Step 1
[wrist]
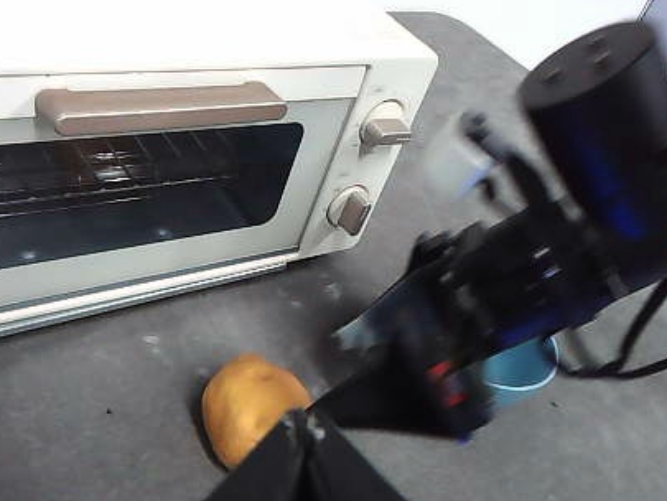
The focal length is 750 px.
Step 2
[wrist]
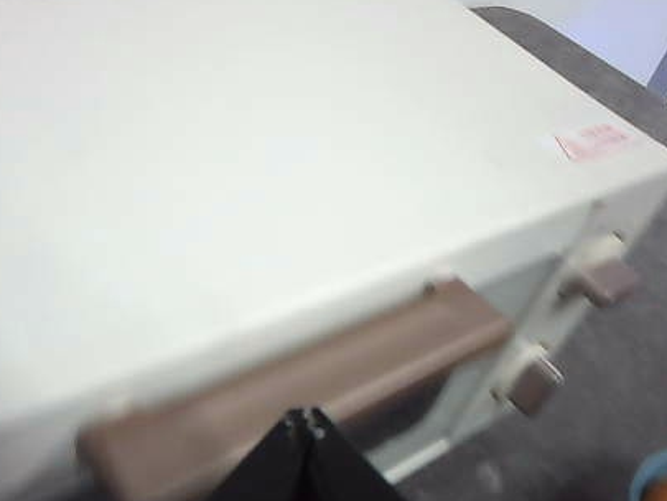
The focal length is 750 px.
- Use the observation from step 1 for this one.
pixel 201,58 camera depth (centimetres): 41
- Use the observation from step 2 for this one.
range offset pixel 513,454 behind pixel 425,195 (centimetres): 19
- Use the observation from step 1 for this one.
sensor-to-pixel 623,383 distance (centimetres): 66
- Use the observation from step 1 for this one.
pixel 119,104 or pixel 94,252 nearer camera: pixel 119,104
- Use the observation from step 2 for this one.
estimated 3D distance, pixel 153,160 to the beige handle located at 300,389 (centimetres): 9
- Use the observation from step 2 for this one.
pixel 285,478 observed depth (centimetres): 10
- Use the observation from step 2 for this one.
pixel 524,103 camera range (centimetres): 34
